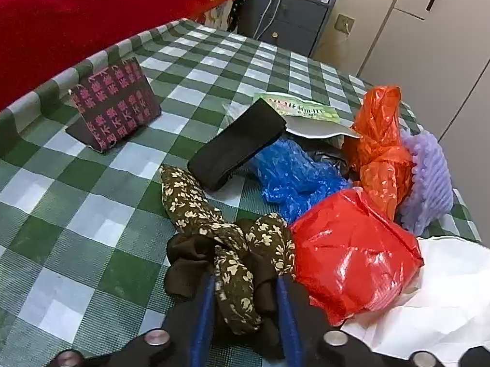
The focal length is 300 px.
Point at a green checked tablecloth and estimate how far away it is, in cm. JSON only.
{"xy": [53, 193], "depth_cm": 15.6}
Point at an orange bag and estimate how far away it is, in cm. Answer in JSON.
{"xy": [379, 142], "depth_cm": 23.1}
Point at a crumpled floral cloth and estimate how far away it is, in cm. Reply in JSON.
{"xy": [233, 259], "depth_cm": 11.9}
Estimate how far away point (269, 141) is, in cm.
18.8
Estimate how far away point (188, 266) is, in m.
0.122
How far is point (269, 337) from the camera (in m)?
0.115
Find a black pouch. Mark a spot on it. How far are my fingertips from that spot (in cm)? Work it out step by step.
Where the fingertips would meet: pixel (247, 285), depth ≈ 13.1 cm
Black pouch: pixel (240, 145), depth ≈ 18.8 cm
Forward = object depth - fingertip depth = 18.8 - 13.1 = 5.7 cm
Right of the fingertips ≈ -0.5 cm
Down from the fingertips ≈ -7.5 cm
Distance = sqrt(forward^2 + right^2 + down^2) = sqrt(5.7^2 + (-0.5)^2 + (-7.5)^2) = 9.4 cm
